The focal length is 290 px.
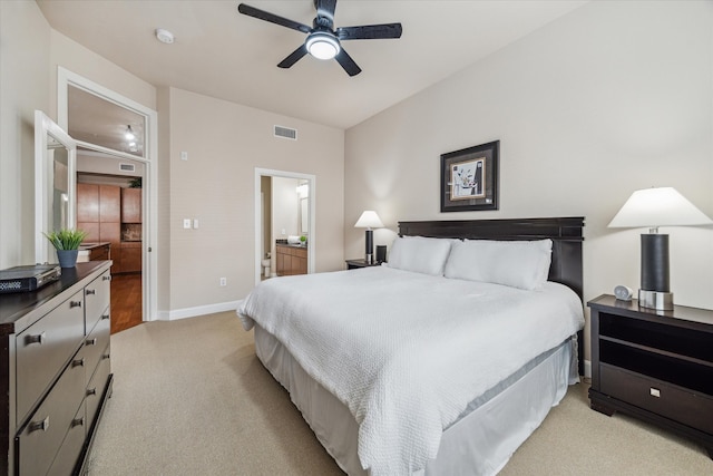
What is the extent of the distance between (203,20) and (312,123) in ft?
8.29

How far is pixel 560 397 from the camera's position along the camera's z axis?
81.7 inches

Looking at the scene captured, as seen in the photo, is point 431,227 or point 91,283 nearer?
point 91,283

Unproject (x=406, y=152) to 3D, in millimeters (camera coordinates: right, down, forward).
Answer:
(694, -1202, 4074)

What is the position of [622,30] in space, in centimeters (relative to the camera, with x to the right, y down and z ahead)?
(201, -156, 220)

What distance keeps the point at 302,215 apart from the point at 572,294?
587 centimetres

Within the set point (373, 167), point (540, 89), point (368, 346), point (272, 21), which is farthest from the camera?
point (373, 167)

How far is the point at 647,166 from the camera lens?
210 centimetres

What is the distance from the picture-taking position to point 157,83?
3.66 m

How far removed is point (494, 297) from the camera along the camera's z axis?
6.51 ft

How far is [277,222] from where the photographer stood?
23.6 feet

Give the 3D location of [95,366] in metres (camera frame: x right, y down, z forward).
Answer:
(-1.54, 0.75, 1.71)

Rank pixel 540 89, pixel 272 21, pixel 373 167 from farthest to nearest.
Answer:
pixel 373 167, pixel 540 89, pixel 272 21

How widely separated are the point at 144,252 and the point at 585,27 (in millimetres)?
5199

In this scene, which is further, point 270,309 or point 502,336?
point 270,309

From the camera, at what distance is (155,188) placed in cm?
378

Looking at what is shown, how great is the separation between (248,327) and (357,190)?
10.2ft

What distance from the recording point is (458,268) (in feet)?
9.08

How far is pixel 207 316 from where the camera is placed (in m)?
3.98

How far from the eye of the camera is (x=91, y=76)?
3.03 meters

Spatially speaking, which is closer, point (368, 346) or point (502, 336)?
point (368, 346)

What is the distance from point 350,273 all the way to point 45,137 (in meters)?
2.53

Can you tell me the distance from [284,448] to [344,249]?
12.9ft
